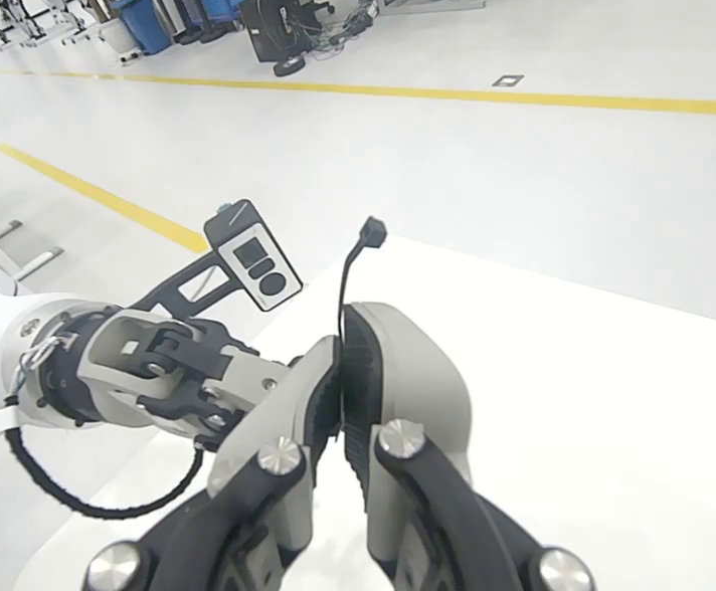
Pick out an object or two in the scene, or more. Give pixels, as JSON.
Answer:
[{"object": "thin black zip tie", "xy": [345, 275]}]

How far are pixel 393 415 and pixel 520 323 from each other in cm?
42.6

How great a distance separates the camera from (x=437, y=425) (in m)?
0.095

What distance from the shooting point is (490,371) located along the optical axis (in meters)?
0.450

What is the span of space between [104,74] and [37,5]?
1.892 meters

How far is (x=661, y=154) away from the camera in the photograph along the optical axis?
1740 mm

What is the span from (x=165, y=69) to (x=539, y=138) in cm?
401.5

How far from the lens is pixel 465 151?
6.896 feet

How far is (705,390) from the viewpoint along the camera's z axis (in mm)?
386

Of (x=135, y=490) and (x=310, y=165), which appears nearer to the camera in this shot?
(x=135, y=490)

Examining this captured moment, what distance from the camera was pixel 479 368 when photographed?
0.456 m

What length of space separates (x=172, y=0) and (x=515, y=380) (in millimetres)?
5767

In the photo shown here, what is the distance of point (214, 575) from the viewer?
0.205 ft

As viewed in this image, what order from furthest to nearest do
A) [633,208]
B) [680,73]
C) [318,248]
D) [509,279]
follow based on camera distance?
1. [680,73]
2. [318,248]
3. [633,208]
4. [509,279]

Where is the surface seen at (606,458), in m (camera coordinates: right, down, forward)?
(0.202, 0.135, 0.362)

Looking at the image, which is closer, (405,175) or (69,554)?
(69,554)

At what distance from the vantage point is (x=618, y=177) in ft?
5.614

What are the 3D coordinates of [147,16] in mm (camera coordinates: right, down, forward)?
(-2238, -2911, 4893)
